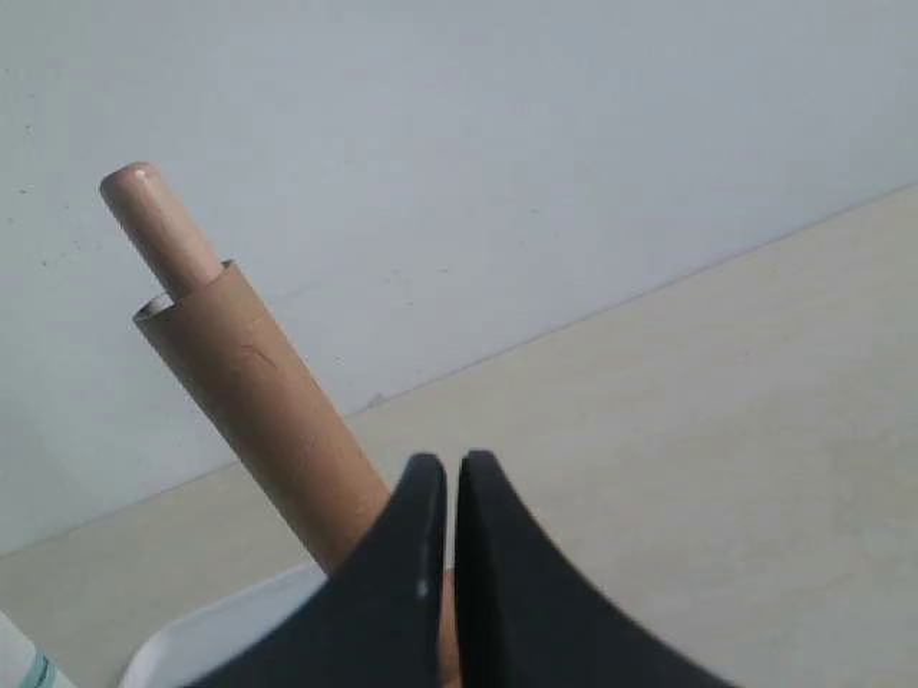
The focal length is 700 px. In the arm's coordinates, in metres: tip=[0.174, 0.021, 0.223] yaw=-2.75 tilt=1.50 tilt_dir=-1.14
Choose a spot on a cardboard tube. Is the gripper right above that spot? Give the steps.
Cardboard tube: pixel (266, 409)
Where the gripper would land: below the picture
Error right in the picture ~ -0.114 m
Error up in the picture ~ 0.169 m
Picture right, in the arm's axes = (cos(yaw), sin(yaw)) = (cos(-2.75), sin(-2.75)) = (-0.924, -0.382)
Picture up, in the arm's axes = (-sin(yaw), cos(yaw)) = (0.382, -0.924)
Move = error right * picture right + error up * picture up = -0.114 * (-0.924, -0.382) + 0.169 * (0.382, -0.924) = (0.170, -0.113) m
New position = tip + move = (0.174, 0.021) + (0.170, -0.113) = (0.344, -0.092) m
Distance to move = sqrt(0.170**2 + (-0.113)**2) = 0.204 m
Lined up (within 0.02 m)? 0.204 >= 0.02, so no
